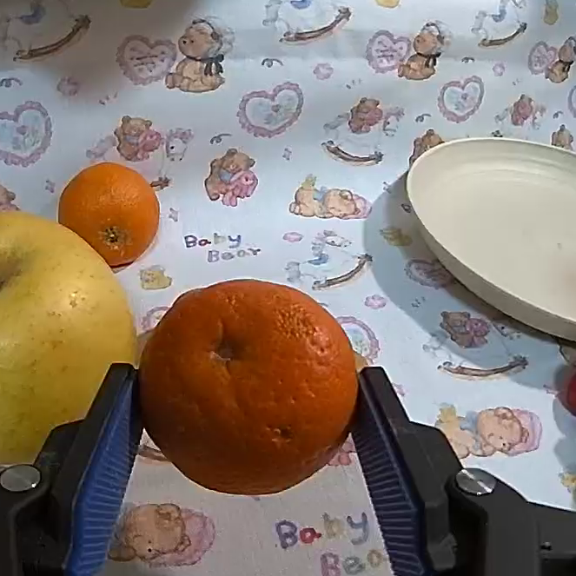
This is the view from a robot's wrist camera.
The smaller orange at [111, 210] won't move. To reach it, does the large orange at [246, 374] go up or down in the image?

Up

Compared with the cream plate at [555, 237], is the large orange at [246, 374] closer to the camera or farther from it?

Closer

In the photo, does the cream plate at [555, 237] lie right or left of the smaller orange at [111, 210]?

Right

